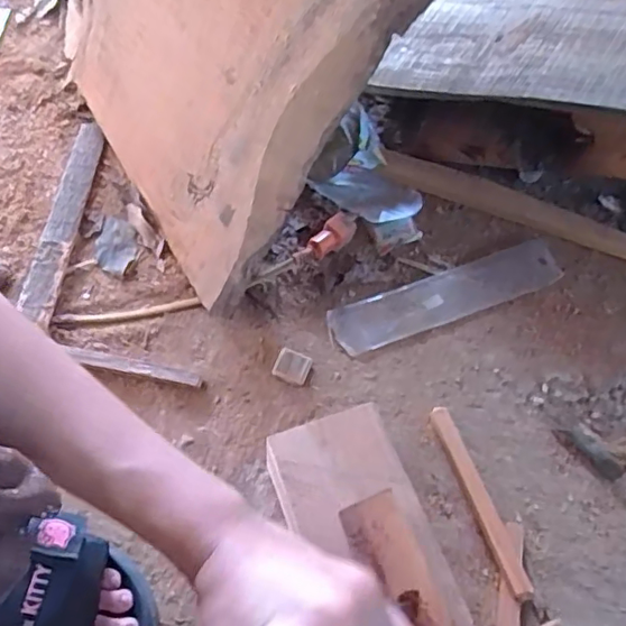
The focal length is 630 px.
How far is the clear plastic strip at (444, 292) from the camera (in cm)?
66.7
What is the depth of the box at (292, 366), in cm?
61.5
